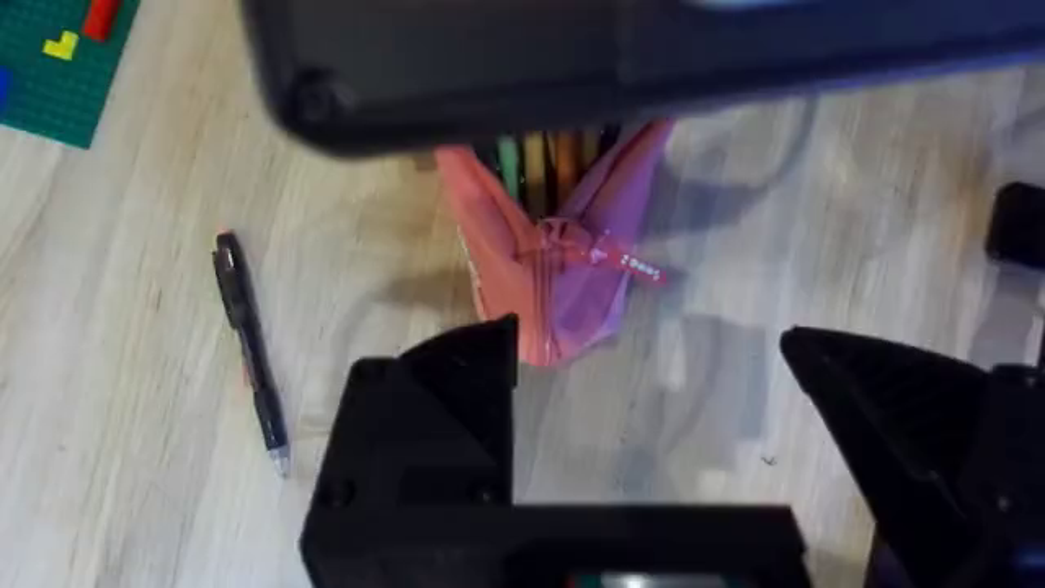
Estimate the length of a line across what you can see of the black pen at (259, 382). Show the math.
Real size ≈ 14.4 cm
Edges: (222, 232), (282, 475)
Size in the image = √((282 - 222)² + (475 - 232)²) = 250 px
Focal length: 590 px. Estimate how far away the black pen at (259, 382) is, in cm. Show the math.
Depth = focal length · real size / size in the image = 590 · 14.4 / 250 = 34.0 cm
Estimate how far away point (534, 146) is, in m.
0.308
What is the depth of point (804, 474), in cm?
33.7
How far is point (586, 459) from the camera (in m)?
0.340
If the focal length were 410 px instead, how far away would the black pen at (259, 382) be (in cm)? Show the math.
Depth = focal length · real size / size in the image = 410 · 14.4 / 250 = 23.6 cm
